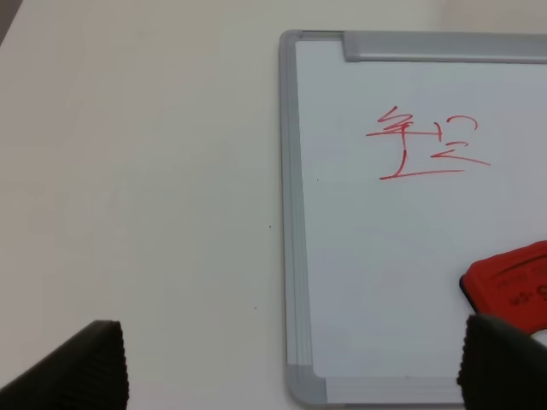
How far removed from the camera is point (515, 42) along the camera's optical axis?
54.0 centimetres

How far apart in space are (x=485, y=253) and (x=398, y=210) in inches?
2.71

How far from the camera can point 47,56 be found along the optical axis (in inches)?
20.31

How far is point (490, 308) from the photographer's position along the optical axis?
34.2 cm

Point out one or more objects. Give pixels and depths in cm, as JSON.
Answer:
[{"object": "eraser", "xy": [513, 282], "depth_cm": 35.4}]

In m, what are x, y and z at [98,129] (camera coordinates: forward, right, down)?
(0.456, -0.151, -0.063)

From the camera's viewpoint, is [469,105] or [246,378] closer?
[246,378]

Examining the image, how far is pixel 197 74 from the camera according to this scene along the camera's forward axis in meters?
0.505

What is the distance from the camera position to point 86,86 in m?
0.489

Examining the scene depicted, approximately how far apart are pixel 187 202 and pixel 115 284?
85 mm

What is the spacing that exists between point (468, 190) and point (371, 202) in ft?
0.265

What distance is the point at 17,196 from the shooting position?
1.336 ft

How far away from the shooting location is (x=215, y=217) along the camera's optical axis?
1.310 feet

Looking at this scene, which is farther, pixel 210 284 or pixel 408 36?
pixel 408 36

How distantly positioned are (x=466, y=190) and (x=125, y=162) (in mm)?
279

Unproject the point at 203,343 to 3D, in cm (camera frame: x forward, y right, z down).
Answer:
(33.6, -4.4, 9.2)

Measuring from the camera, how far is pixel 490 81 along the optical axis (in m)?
0.506
